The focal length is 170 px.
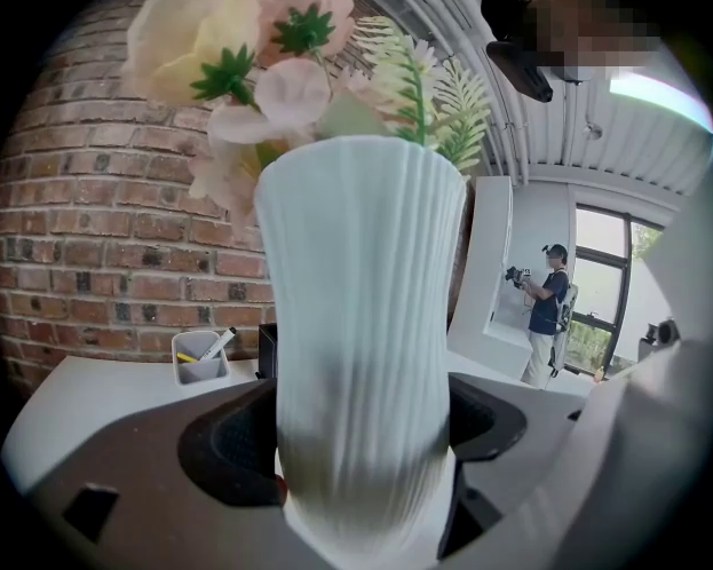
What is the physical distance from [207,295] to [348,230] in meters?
0.401

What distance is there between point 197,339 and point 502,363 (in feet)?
4.967

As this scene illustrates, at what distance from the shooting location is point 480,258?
1.043m

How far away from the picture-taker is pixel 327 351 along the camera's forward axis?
54 millimetres

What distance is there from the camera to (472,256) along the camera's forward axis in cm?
108.0

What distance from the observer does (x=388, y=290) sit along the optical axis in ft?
0.173

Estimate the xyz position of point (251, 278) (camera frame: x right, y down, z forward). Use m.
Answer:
(-0.238, -0.015, 0.356)

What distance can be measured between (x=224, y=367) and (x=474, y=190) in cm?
177.0

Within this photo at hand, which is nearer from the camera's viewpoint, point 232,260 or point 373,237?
point 373,237

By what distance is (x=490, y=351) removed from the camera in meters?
0.966

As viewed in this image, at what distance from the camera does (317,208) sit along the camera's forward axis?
0.052 meters

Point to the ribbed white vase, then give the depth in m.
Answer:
(364, 338), 0.052 m

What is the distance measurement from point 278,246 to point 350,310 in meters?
0.034

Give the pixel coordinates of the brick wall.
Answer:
(90,258)

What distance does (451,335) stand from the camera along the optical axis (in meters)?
1.148

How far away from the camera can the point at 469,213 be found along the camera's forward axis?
3.784 feet

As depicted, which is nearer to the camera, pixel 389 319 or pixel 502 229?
pixel 389 319

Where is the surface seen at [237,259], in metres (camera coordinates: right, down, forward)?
(-0.257, -0.057, 0.328)

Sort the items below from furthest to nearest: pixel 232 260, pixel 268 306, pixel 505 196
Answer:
pixel 505 196, pixel 268 306, pixel 232 260
